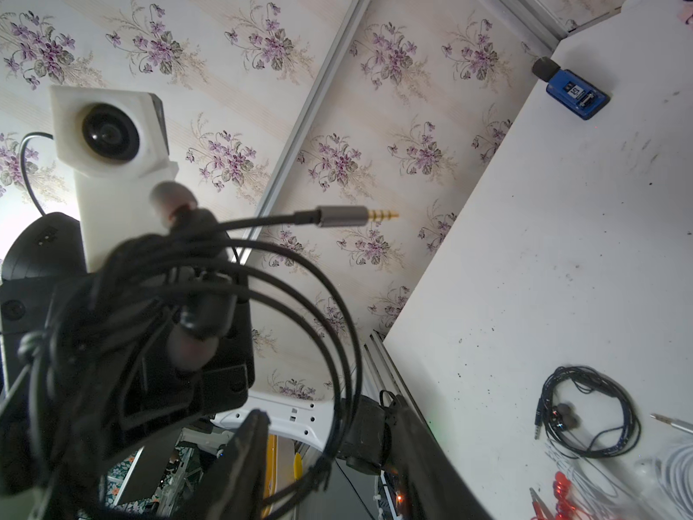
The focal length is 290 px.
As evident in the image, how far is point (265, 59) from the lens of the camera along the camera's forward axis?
1.836 ft

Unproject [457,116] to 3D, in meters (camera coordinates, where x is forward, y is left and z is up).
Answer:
(0.670, -0.245, 0.299)

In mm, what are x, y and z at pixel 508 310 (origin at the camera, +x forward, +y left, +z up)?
(450, -236, -70)

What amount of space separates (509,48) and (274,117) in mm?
522

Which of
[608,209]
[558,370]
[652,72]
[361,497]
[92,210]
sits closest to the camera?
[92,210]

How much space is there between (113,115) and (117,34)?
0.598 metres

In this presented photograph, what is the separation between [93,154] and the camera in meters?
0.113

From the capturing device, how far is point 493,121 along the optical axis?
2.255 ft

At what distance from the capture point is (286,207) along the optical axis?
0.648 metres

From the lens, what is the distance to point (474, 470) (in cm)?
39.1

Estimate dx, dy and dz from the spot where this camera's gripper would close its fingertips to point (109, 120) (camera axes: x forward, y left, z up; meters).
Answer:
(0.020, 0.094, 0.105)

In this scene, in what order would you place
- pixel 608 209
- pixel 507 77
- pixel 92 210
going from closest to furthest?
1. pixel 92 210
2. pixel 608 209
3. pixel 507 77

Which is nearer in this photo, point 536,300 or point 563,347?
point 563,347

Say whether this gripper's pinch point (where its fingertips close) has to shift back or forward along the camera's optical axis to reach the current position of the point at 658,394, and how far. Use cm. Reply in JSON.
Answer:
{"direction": "forward", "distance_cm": 18.6}

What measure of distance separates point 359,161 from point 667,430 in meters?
0.569

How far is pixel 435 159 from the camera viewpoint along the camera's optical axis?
686mm

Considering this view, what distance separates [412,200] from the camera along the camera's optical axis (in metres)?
0.700

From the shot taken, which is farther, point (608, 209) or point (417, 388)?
point (417, 388)

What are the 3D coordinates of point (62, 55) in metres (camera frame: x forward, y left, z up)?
(0.491, 0.518, 0.347)

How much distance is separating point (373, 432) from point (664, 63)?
601 millimetres

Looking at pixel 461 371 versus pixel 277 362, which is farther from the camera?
pixel 277 362

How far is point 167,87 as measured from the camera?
21.12 inches

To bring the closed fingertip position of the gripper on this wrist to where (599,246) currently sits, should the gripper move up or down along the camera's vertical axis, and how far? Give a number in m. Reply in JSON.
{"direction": "up", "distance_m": 0.066}

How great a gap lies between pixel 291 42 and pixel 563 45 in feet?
1.747

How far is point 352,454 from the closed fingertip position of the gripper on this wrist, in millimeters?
367

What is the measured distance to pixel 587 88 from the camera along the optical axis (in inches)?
18.05

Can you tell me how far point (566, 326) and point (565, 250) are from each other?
0.333ft
